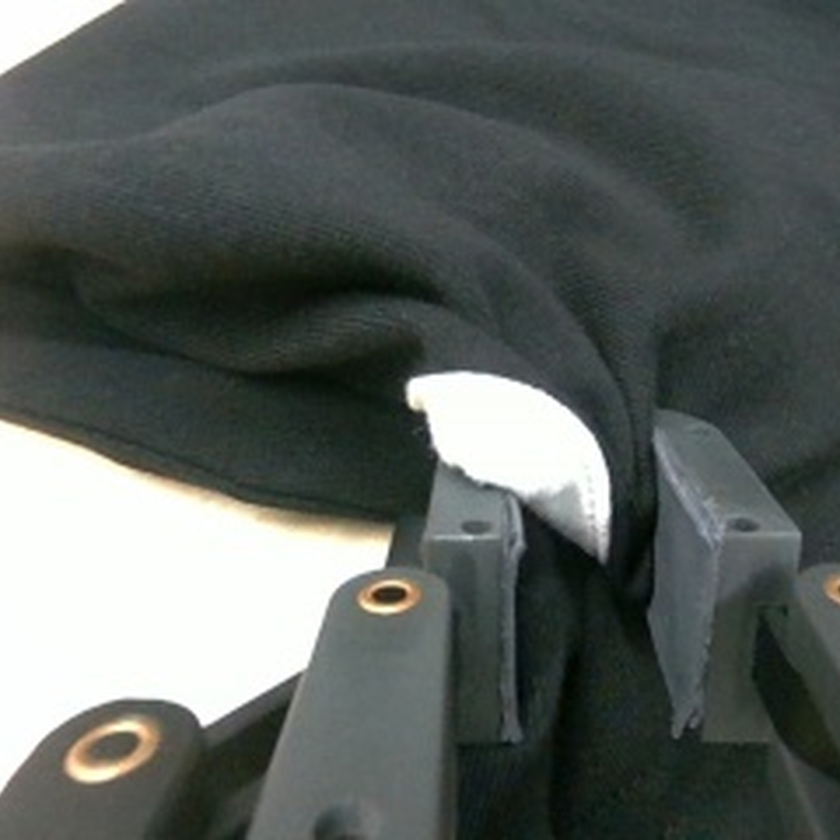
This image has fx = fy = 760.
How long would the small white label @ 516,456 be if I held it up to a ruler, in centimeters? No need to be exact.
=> Maybe 3cm.
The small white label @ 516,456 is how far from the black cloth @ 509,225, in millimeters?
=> About 62mm, straight-line.
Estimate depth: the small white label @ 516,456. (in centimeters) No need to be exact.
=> 9cm, roughly.
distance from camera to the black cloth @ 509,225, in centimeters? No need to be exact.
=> Its depth is about 14cm.
